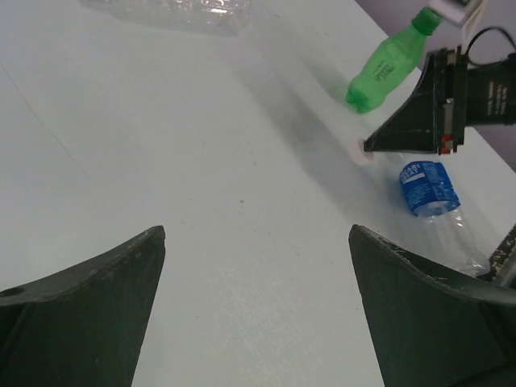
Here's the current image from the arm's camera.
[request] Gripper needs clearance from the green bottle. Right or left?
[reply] left
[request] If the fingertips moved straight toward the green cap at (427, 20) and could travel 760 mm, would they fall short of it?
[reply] no
